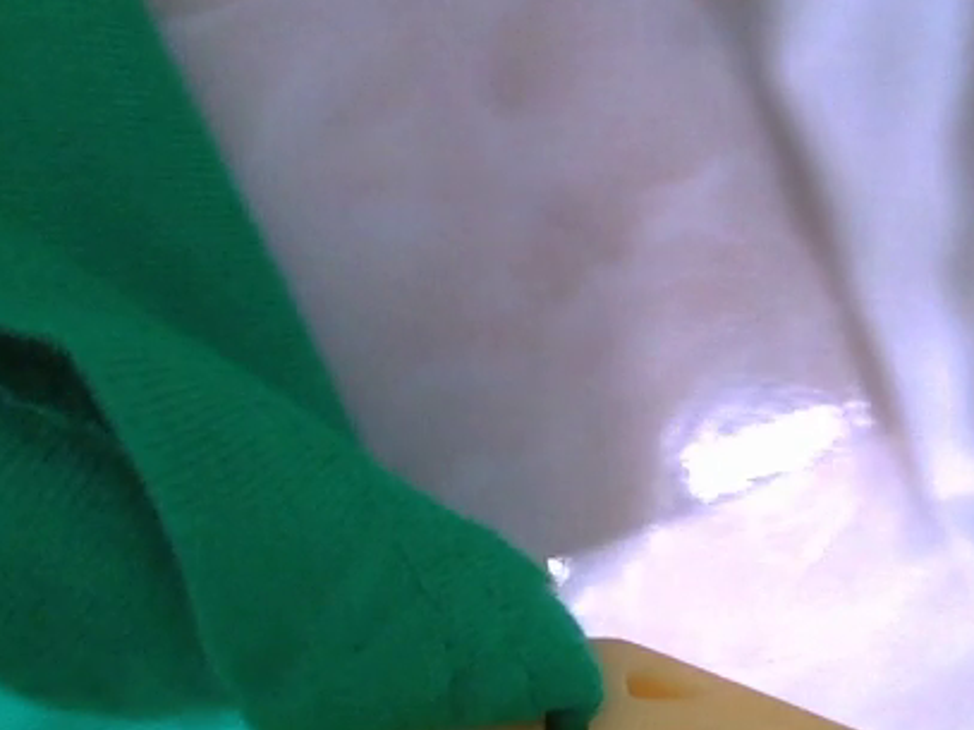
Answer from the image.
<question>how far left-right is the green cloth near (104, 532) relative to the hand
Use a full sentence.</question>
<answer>The off-center distance of the green cloth near (104, 532) from the gripper centerline is 0.043 m left.</answer>
